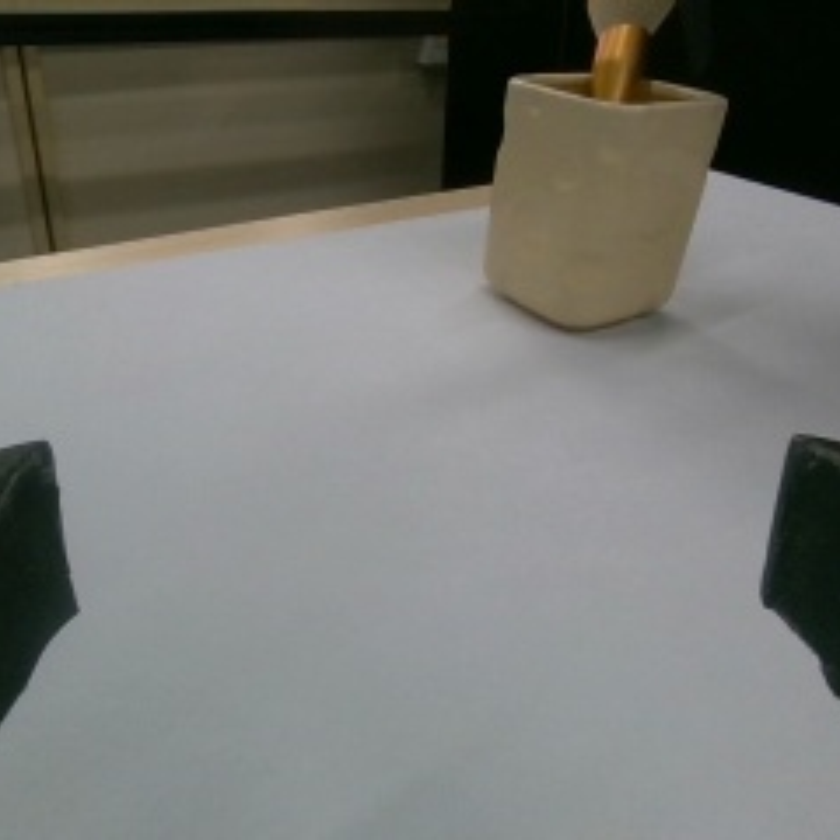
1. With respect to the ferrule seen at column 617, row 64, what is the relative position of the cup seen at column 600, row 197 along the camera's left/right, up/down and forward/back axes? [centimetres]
0.8 left, 5.9 down, 0.1 forward
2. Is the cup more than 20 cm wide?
nope
